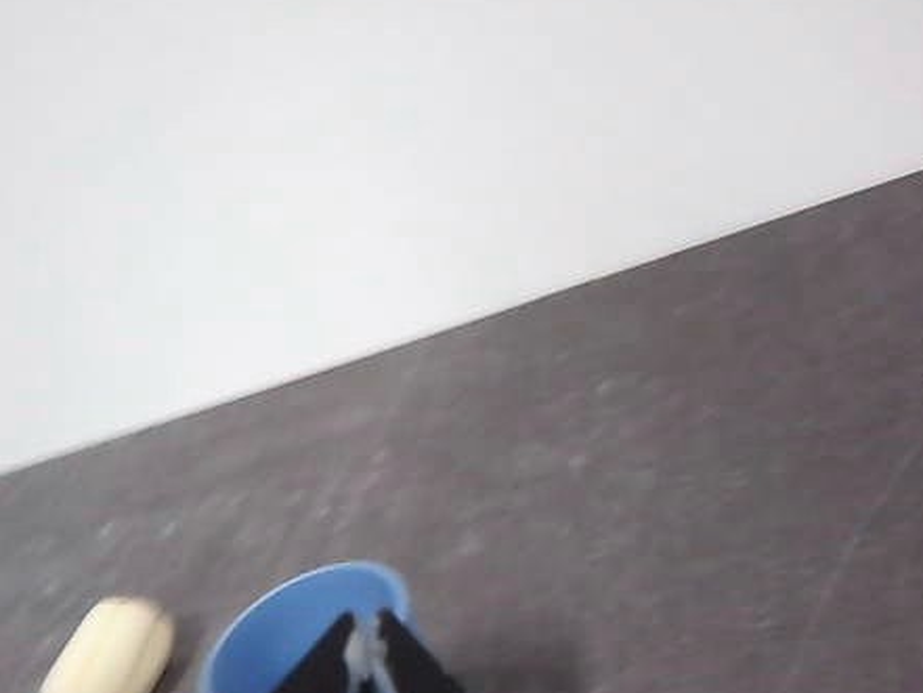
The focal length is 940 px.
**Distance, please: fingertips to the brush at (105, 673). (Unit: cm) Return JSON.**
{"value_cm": 41.2}

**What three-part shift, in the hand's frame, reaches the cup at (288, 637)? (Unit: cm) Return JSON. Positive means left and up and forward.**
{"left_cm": 3.1, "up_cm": -13.4, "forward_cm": 21.2}

